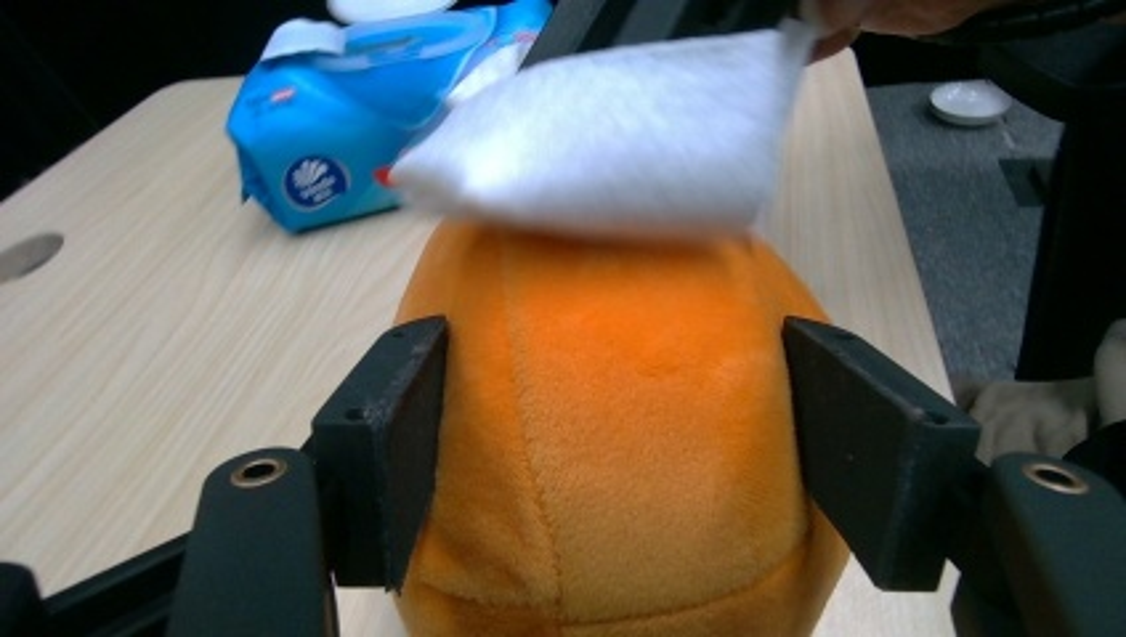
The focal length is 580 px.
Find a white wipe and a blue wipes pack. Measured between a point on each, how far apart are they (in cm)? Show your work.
White wipe: at (612, 141), depth ~ 8.3 cm
Blue wipes pack: at (359, 120), depth ~ 29.6 cm
Offset across the image ~ 13.5 cm
Depth offset = 29.6 - 8.3 = 21.3 cm
Straight-line distance = sqrt(offset across the image**2 + depth offset**2) = sqrt(13.5**2 + 21.3**2) = 25.2 cm
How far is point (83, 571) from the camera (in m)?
0.209
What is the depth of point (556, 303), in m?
0.083
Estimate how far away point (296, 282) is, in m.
0.305
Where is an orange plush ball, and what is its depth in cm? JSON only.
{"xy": [625, 439], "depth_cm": 7.6}
